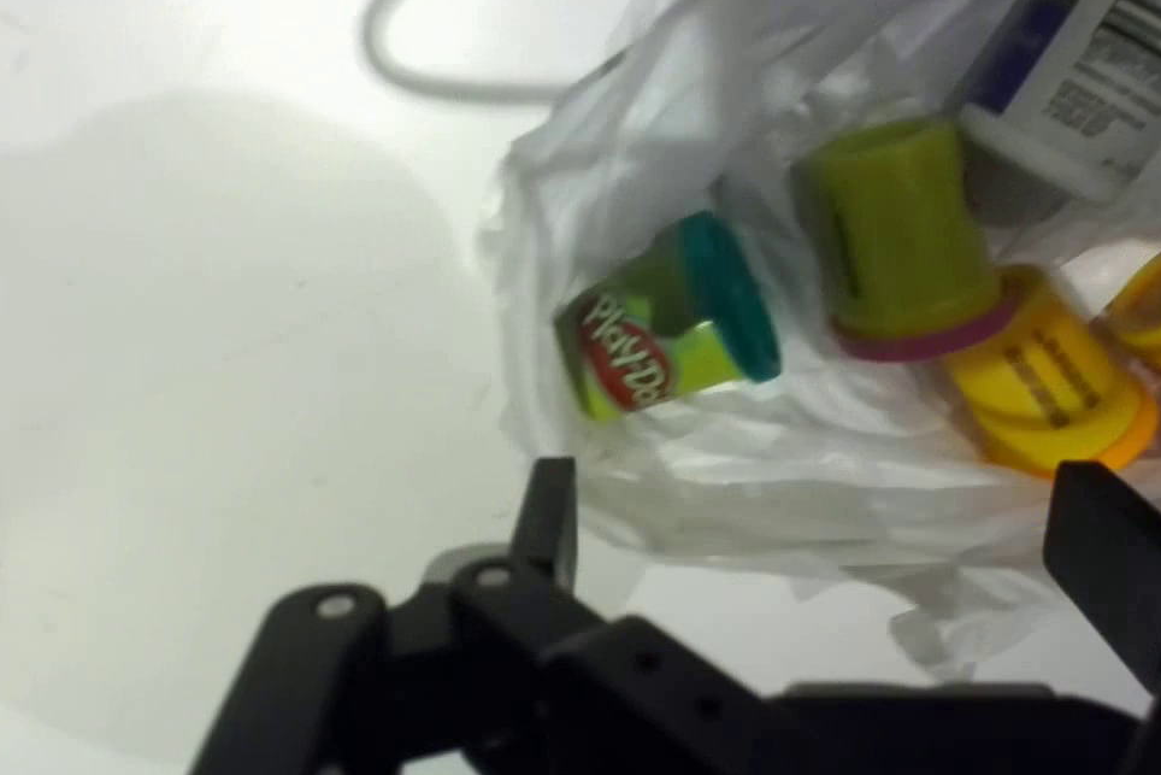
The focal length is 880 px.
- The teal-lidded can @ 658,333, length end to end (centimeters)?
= 5.7
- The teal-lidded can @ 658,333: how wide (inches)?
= 1.6
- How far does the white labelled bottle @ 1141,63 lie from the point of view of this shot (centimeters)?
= 20.8
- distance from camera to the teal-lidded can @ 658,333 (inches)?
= 9.1
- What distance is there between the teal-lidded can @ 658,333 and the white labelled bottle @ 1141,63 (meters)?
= 0.131
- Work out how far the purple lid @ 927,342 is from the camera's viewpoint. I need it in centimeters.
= 22.7
